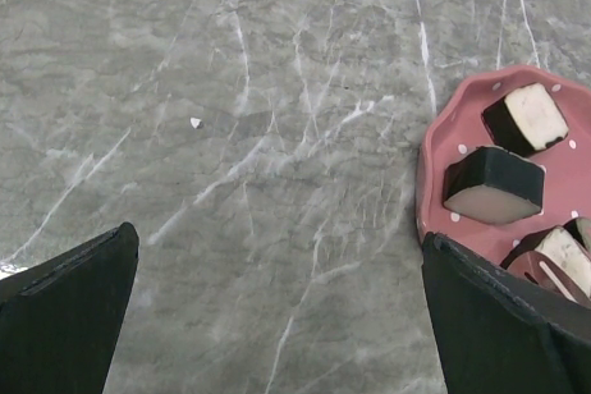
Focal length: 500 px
[request] Grasp planning: width of the food @ <525, 123>?
[reply] 4 cm
[request] Camera-to-food @ <525, 123> range?
[reply] 30 cm
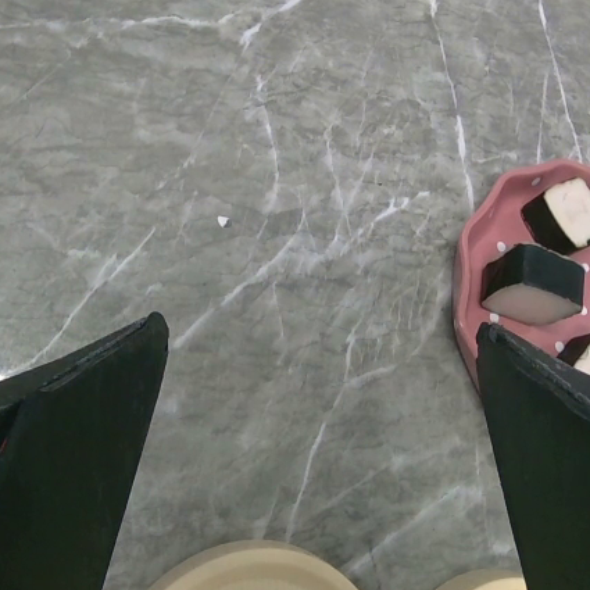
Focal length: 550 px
[request] Camera-to-food @ <532, 285> range?
[reply] 27 cm
